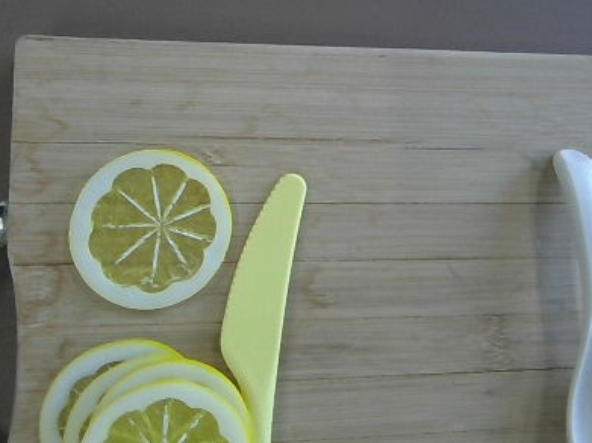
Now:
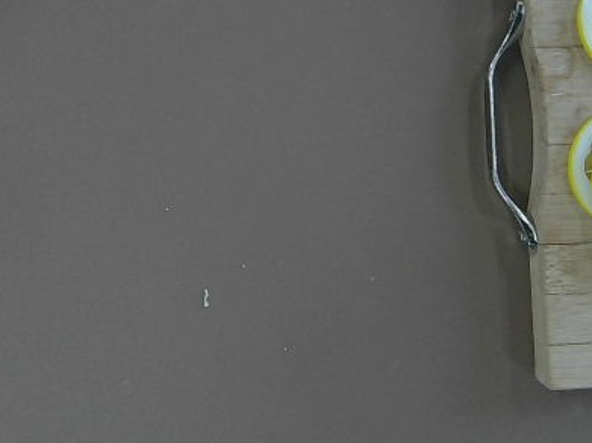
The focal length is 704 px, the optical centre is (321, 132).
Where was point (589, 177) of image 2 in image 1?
[62, 436]
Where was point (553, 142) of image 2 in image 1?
[24, 388]
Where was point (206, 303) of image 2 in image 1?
out of view
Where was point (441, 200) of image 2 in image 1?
out of view
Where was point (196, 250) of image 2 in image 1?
out of view
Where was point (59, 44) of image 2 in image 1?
out of view
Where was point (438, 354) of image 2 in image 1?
out of view
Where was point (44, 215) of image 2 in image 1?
out of view
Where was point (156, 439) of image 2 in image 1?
out of view
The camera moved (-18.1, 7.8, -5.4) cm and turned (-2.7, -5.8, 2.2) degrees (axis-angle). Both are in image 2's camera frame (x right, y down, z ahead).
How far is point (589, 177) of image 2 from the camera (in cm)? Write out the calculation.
Same point in image 1: (62, 436)
Lens distortion: small
With the camera's turn undone = (62, 436) rotated by (2.7, 5.8, -2.2) degrees = (155, 397)
Parallax in x = 155 - 589 = -434 px
Pixels from centre = 155 - 321 = -166 px
Depth = (focal length * move right - pixels from centre * move ahead) / parallax = (704 * (-18.1) - (-166) * (-5.4)) / (-434) = (-12742.4 - 896.4) / (-434) = -13638.8 / (-434) = 31.4 cm
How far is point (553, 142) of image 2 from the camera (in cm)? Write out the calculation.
Same point in image 1: (24, 388)
Lens distortion: small
With the camera's turn undone = (24, 388) rotated by (2.7, 5.8, -2.2) degrees = (117, 352)
Parallax in x = 117 - 553 = -436 px
Pixels from centre = 117 - 321 = -204 px
Depth = (focal length * move right - pixels from centre * move ahead) / parallax = (704 * (-18.1) - (-204) * (-5.4)) / (-436) = (-12742.4 - 1101.6) / (-436) = -13844 / (-436) = 31.8 cm
